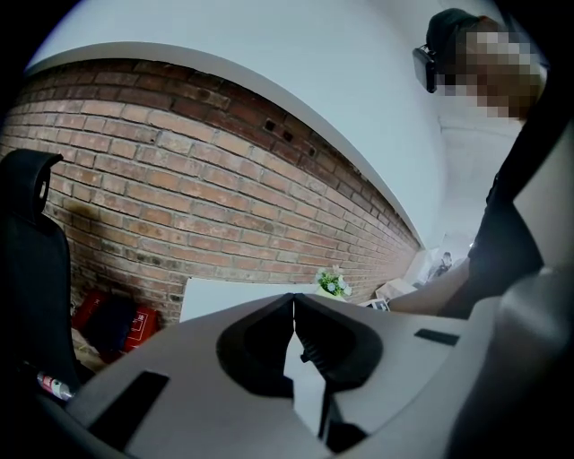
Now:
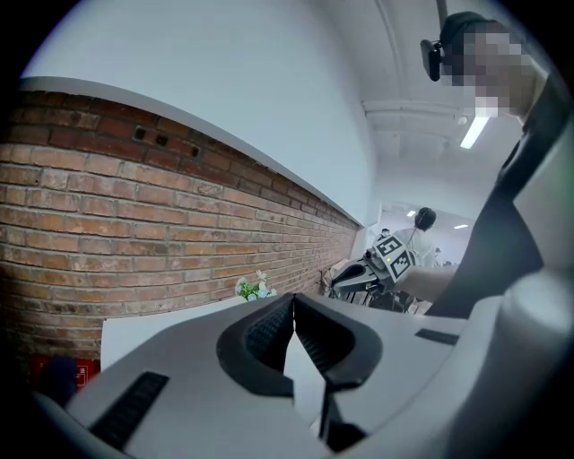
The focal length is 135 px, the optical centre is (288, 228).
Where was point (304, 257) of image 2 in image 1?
[368, 265]
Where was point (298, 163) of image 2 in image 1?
[389, 176]
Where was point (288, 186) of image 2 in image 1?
[372, 194]
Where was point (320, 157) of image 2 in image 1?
[405, 172]
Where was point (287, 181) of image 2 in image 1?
[372, 190]
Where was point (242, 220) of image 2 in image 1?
[333, 217]
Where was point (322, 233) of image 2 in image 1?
[388, 245]
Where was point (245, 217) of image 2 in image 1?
[336, 215]
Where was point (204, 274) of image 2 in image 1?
[292, 257]
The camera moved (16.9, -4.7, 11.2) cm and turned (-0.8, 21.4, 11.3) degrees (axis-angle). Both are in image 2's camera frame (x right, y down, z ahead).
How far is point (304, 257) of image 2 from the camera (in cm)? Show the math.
Match in image 1: (368, 265)
Lens distortion: too large to triangulate
Estimated depth ≈ 115.6 cm
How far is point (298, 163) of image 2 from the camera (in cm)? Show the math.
Match in image 1: (389, 176)
Lens distortion: too large to triangulate
Estimated depth ≈ 60.1 cm
